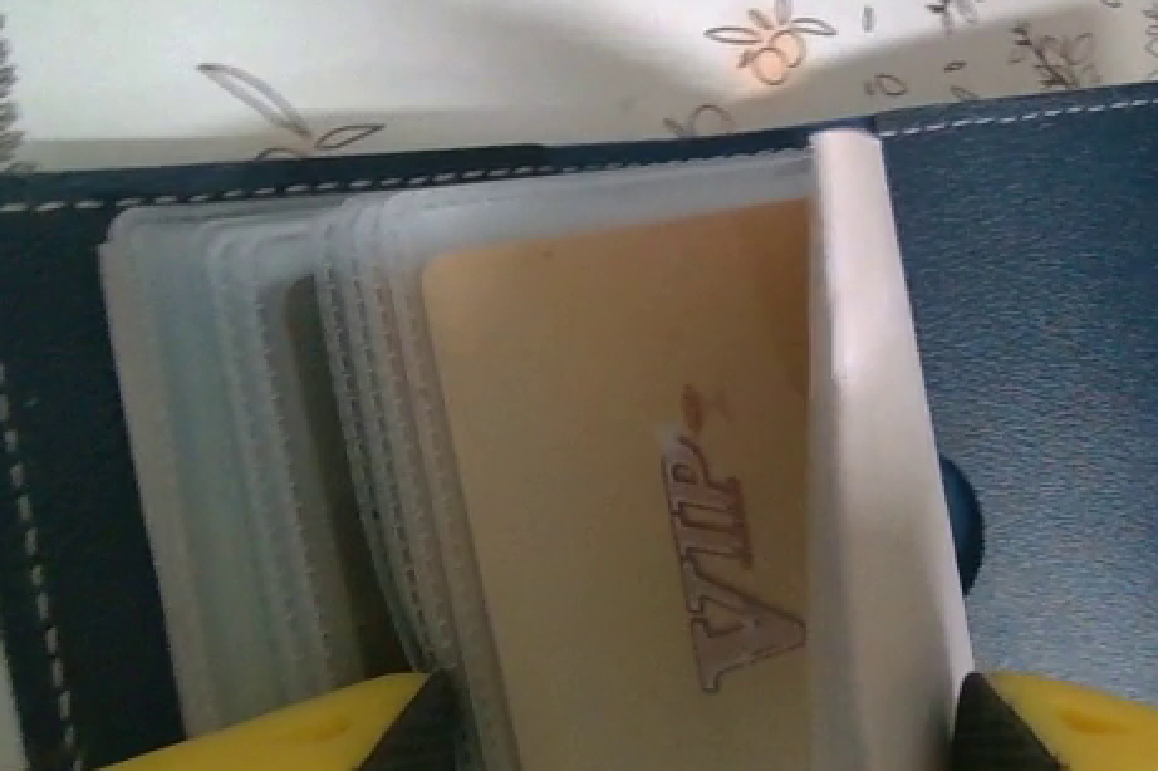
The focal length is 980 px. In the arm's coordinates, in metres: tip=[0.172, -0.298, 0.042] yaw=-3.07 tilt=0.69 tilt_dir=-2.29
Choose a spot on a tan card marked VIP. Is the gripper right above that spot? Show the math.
Tan card marked VIP: at (636, 513)
Where the gripper would land: (689, 706)
Offset right in the picture ≈ -0.006 m
Offset up in the picture ≈ 0.019 m
Picture right, in the arm's axes = (cos(yaw), sin(yaw)) = (cos(-3.07), sin(-3.07)) = (-0.997, -0.072)
Picture up, in the arm's axes = (-sin(yaw), cos(yaw)) = (0.072, -0.997)
Move = offset right · picture right + offset up · picture up = -0.006 · (-0.997, -0.072) + 0.019 · (0.072, -0.997) = (0.007, -0.019) m
New position = tip + move = (0.172, -0.298) + (0.007, -0.019) = (0.179, -0.317) m
Distance to move = √(0.007² + (-0.019)²) = 0.02025 m
Lined up (within 0.02 m)? 0.02025 ≥ 0.02, so no
